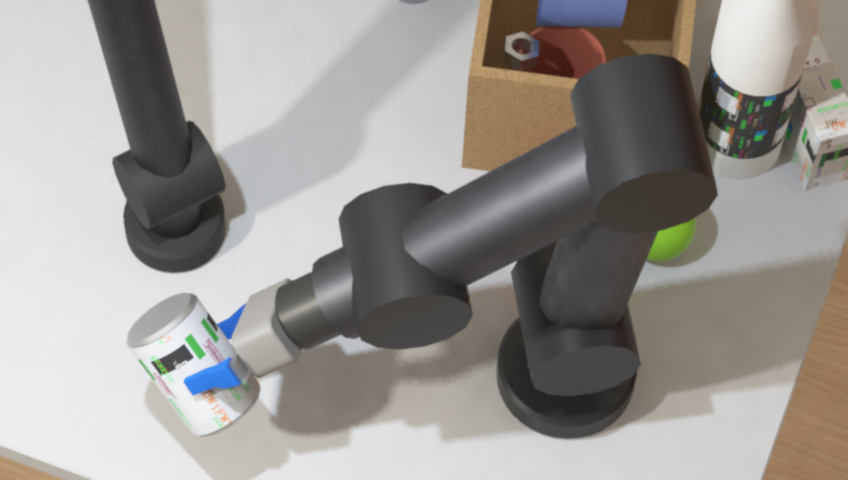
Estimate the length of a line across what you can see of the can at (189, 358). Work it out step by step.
Real span ≈ 12.5 cm
Endpoints: (152, 308), (236, 422)
Span in the image = √((236 - 152)² + (422 - 308)²) = 142 px
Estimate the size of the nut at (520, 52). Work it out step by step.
Real span ≈ 3.8 cm
Endpoints: (516, 70), (525, 33)
Span in the image = √((525 - 516)² + (70 - 33)²) = 38 px
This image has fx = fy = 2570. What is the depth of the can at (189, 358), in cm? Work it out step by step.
Depth = focal length × real span / span in the image = 2570 × 12.5 / 142 = 226.2 cm
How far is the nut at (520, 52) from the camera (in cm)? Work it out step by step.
Depth = focal length × real span / span in the image = 2570 × 3.8 / 38 = 257.0 cm
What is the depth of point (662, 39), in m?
2.586
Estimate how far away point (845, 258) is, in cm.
353.9
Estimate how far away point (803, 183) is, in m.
2.509
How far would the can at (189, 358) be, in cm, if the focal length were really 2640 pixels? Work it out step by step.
Depth = focal length × real span / span in the image = 2640 × 12.5 / 142 = 232.4 cm
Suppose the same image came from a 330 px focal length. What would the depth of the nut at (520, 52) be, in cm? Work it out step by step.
Depth = focal length × real span / span in the image = 330 × 3.8 / 38 = 33.0 cm
